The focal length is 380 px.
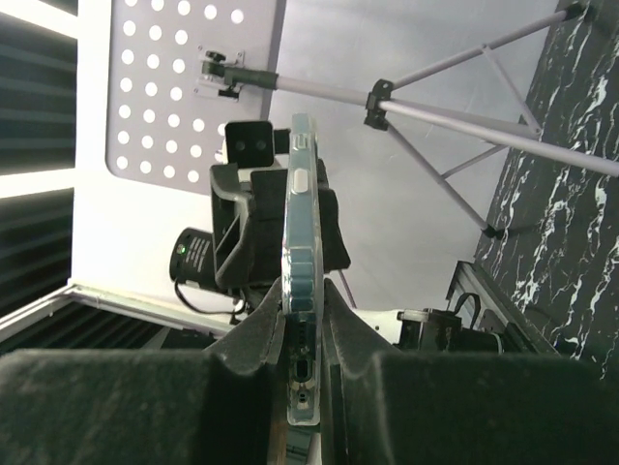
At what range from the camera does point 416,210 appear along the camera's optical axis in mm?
811

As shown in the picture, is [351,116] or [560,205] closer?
[560,205]

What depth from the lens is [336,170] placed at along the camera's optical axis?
813mm

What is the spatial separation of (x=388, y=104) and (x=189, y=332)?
71.4 cm

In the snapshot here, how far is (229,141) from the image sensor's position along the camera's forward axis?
0.328 meters

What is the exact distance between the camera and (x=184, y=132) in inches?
24.78

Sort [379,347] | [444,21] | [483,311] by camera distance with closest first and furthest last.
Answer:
[379,347]
[483,311]
[444,21]

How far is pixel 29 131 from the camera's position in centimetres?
184.5

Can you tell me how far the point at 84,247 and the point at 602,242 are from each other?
1.039 metres

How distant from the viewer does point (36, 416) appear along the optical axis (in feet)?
0.103

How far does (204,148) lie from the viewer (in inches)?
24.89

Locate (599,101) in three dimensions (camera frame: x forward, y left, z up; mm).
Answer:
(452, -349, 163)

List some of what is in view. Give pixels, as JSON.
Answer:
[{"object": "clear bluish round-cornered case", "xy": [302, 242]}]

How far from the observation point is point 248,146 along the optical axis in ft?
1.090

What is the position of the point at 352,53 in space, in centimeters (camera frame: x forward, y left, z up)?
(74.8, -8.4, 36.1)

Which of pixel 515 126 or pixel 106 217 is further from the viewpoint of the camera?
pixel 106 217

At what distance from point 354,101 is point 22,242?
213.9 cm

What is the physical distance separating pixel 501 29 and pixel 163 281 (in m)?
0.907
